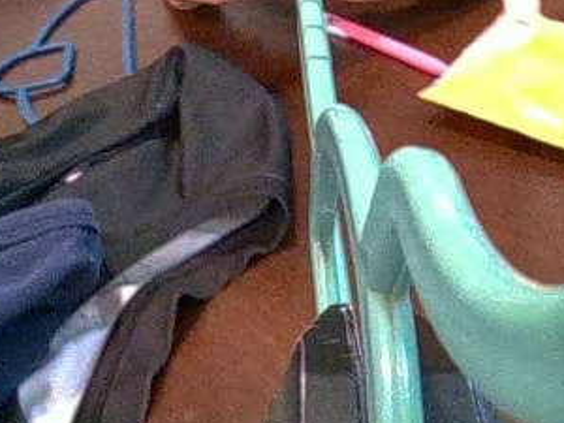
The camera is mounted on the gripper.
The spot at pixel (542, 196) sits 351 millimetres from the camera.
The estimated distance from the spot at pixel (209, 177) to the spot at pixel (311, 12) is 234 millimetres.
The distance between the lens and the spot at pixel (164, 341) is 310 millimetres.
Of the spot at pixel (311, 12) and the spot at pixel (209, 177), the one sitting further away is the spot at pixel (209, 177).
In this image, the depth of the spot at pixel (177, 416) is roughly 285 millimetres.
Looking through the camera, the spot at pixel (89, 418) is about 286 millimetres away.
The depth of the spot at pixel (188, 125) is 427 millimetres.
